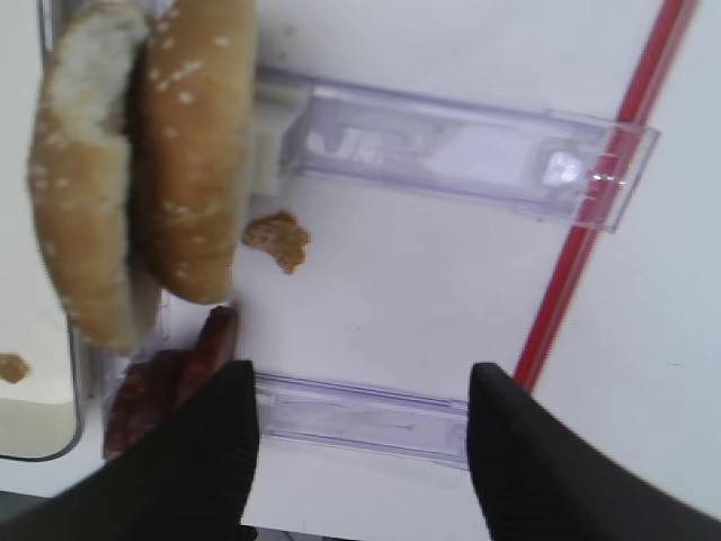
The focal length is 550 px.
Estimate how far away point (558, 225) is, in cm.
20.6
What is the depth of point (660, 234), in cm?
20.6
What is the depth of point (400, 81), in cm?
18.3
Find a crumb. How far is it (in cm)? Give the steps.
Pixel: (276, 236)
Edge pixels: (254, 220), (304, 254)
Size in the image = √((304 − 254)² + (254 − 220)²) = 60 px
True size ≈ 2.3 cm
Distance = focal length × true size / size in the image = 550 × 2.3 / 60 = 21.1 cm
